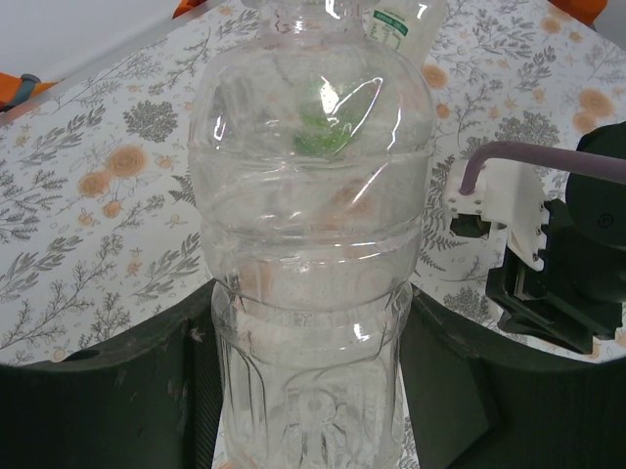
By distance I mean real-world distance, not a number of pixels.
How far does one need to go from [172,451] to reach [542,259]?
0.25m

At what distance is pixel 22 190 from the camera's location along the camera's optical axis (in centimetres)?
39.7

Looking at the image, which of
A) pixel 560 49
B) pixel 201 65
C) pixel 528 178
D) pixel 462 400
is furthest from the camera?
pixel 560 49

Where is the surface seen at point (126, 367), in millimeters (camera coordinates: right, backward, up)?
(-32, -67, -24)

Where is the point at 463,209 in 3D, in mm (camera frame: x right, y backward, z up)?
(94, -235, 16)

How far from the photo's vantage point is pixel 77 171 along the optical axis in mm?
409

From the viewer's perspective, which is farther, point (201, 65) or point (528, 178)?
point (201, 65)

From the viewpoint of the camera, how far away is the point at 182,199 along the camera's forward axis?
0.41 meters

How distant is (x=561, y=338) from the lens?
27.2 centimetres

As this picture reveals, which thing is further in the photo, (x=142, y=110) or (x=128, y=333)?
(x=142, y=110)

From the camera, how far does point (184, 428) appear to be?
0.09 metres

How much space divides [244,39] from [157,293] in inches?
13.53

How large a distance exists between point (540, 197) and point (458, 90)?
0.953 feet

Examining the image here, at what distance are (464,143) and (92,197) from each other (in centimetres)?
42.5

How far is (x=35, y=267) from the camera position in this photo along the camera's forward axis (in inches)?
14.47

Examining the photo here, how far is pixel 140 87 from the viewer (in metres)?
0.46

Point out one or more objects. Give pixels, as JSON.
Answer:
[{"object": "clear bottle", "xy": [313, 195]}]

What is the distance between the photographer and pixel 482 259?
0.40 meters
